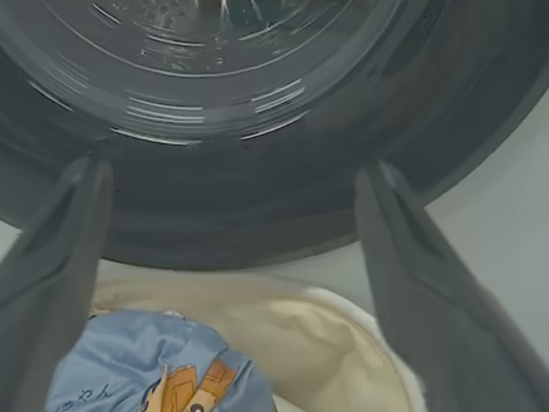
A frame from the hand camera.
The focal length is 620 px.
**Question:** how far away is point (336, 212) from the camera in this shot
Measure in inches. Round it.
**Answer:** 17 inches.

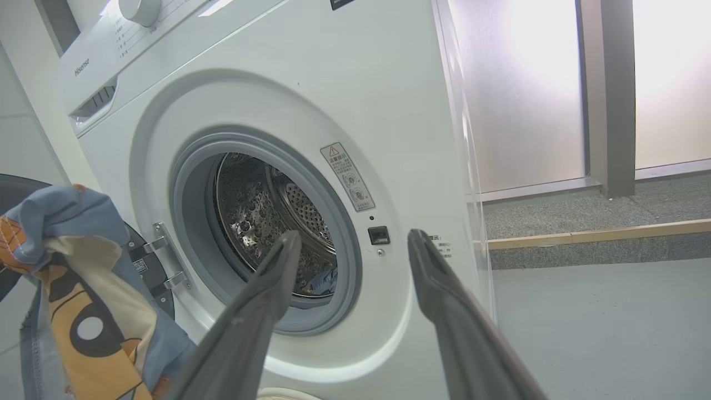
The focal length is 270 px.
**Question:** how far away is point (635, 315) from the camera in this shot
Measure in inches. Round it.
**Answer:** 23 inches.

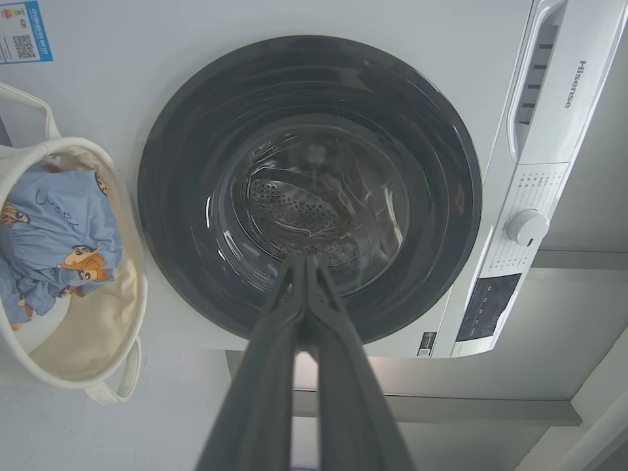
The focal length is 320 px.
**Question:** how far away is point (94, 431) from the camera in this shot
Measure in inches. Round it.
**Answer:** 28 inches.

